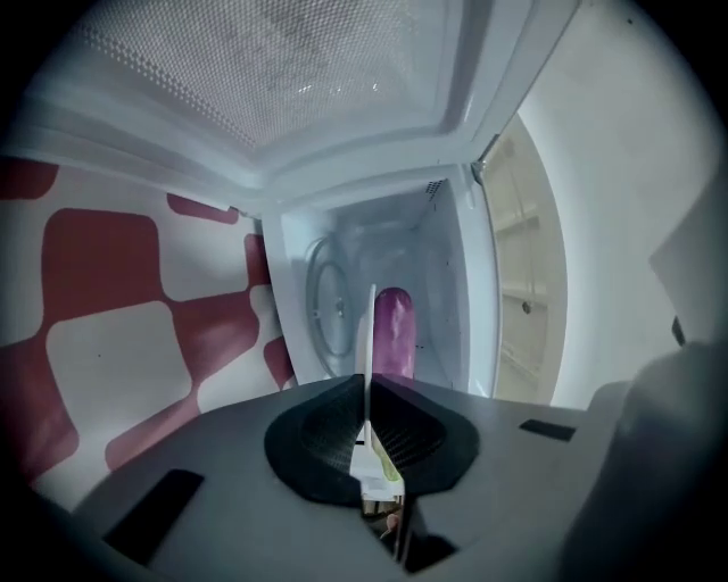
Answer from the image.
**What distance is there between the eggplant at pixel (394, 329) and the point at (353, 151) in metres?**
0.146 m

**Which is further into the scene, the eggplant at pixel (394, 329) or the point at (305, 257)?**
the point at (305, 257)

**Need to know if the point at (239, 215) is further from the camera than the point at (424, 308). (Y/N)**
N

